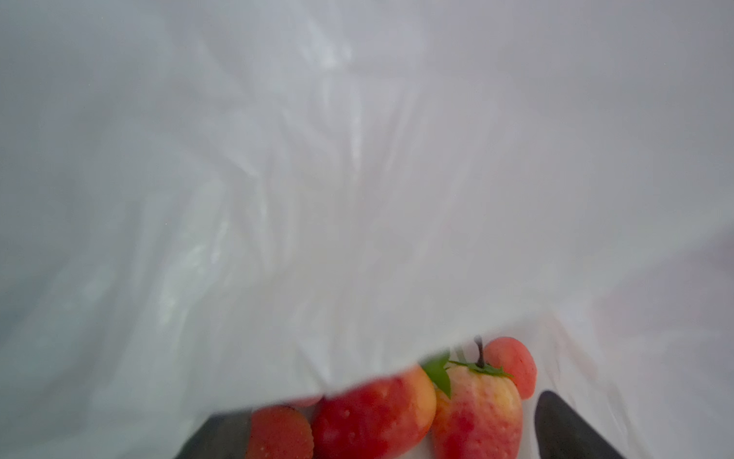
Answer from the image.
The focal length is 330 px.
Let me know the depth of the surface at (x=275, y=453).
1. 10.5 cm 2. 15.2 cm
2
Is the camera more than 40 cm away from the surface at (x=110, y=415)?
1. Yes 2. No
2
Find the distance between the surface at (x=395, y=436) and the surface at (x=42, y=272).
1. 6.7 cm 2. 11.7 cm 3. 20.5 cm 4. 35.8 cm
3
I want the depth gap: how far behind the surface at (x=542, y=445) is the surface at (x=42, y=272)?
1. 10.6 cm 2. 20.5 cm
1
How far is the surface at (x=542, y=445) from the surface at (x=275, y=453)?
1. 24.3 cm 2. 11.6 cm
2
Estimate the distance from the camera to the surface at (x=444, y=442).
1. 25.9 cm 2. 17.7 cm
2
Give me the depth of the surface at (x=364, y=439).
1. 8.0 cm 2. 16.4 cm
2
